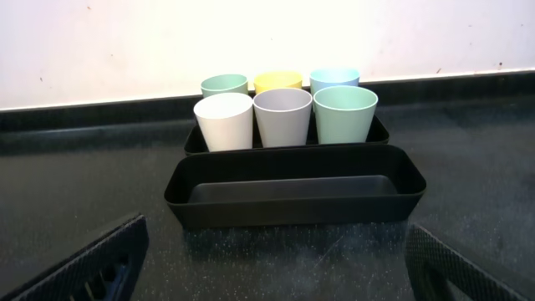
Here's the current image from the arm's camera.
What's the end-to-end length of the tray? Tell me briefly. About 0.268 m.
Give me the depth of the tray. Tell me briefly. 0.274 m from the camera.
